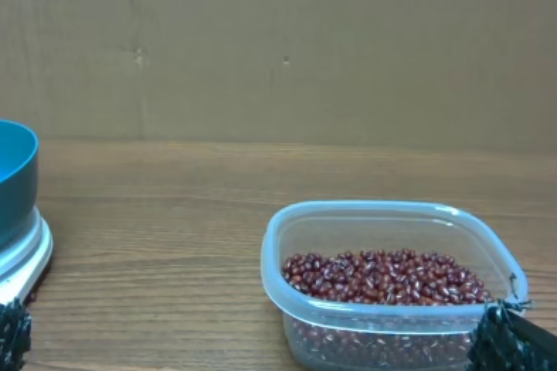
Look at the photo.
How far forward is the beans near (x=384, y=276), measured from the fingertips along where the gripper points (m)?
Answer: 0.184 m.
I'm aiming for the beans near (x=384, y=276): left or right from here?
Answer: Right.
